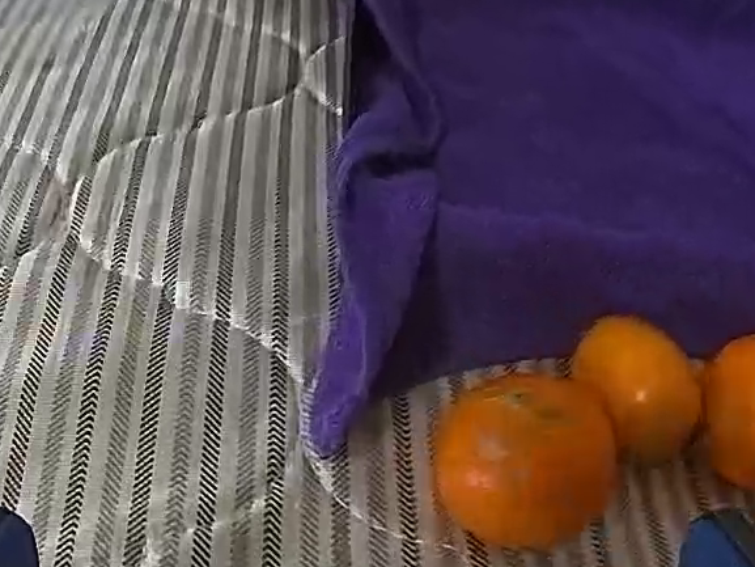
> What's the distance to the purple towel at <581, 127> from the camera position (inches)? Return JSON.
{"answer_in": 11.3}
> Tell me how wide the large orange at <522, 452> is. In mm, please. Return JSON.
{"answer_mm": 41}
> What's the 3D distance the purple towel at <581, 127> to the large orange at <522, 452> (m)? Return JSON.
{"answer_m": 0.161}
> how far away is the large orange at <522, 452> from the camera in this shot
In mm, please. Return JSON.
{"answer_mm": 166}
